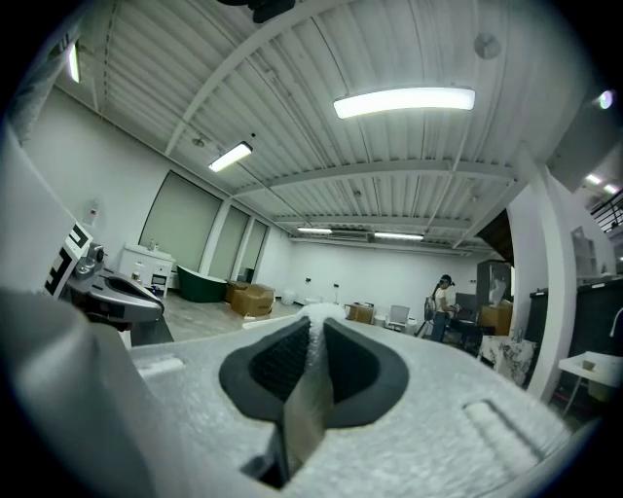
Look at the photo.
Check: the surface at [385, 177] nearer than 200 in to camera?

Yes

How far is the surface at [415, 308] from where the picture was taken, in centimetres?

Approx. 363.3 cm

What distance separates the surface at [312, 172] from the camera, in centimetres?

Approx. 239.0 cm

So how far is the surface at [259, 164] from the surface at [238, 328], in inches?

Approx. 116.8 in

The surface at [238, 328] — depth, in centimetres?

Approx. 218.1 cm

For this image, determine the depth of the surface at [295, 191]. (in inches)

Approx. 126.1 in

